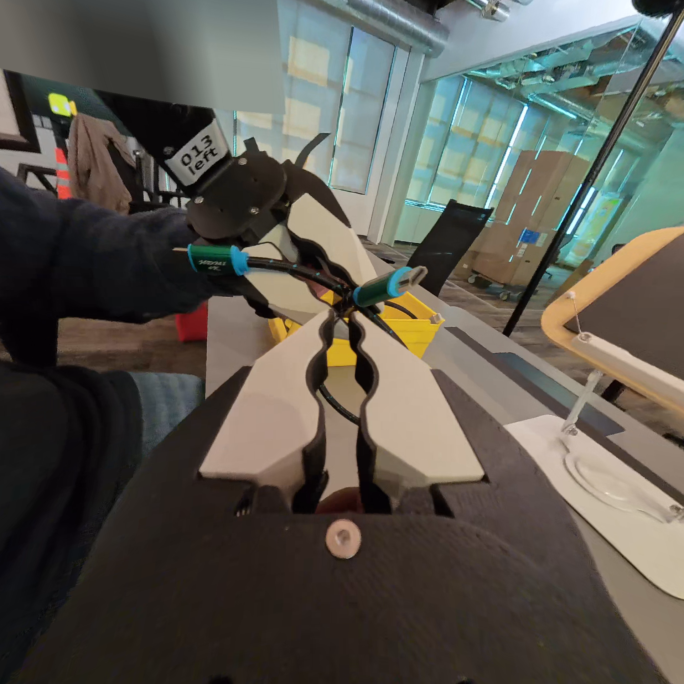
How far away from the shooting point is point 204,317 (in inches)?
63.19

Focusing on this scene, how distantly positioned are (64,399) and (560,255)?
5523mm

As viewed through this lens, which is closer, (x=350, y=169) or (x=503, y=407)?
(x=503, y=407)

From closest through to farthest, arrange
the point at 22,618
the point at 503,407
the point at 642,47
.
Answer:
the point at 22,618 → the point at 503,407 → the point at 642,47

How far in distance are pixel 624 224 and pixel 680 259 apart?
189.35 inches

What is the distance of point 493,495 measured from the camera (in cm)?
6.0

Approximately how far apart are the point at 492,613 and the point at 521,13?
15.607 ft

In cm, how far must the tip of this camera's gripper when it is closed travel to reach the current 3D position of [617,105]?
468.3

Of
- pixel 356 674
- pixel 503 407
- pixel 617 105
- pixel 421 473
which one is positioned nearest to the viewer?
pixel 356 674

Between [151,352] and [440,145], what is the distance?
5.458m

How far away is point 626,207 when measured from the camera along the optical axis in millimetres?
3660

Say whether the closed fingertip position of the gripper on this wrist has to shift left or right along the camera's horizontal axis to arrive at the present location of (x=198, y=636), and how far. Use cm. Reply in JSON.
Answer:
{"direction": "left", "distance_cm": 2.0}

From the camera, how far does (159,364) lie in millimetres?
1439

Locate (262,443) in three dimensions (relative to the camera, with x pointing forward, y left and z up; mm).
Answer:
(70, 20, -25)

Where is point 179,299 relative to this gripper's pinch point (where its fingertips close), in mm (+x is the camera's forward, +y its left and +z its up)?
(162, 179, 32)

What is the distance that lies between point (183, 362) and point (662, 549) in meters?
1.662

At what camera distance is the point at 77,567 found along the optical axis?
0.664ft

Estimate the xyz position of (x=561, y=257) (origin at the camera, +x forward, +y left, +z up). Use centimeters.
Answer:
(430.7, -329.6, 127.5)

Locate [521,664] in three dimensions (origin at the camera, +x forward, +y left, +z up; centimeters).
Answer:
(3.8, -2.4, -4.2)

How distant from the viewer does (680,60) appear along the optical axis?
249.5 centimetres

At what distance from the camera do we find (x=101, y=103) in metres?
2.534

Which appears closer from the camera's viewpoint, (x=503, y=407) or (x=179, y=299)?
(x=179, y=299)

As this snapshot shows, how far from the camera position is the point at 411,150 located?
4710 mm

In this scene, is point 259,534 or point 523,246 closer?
point 259,534

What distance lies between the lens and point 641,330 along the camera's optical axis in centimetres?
34.0

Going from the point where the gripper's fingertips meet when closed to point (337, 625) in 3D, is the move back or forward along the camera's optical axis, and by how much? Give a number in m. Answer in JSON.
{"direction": "back", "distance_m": 0.112}

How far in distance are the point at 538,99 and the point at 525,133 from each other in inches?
19.60
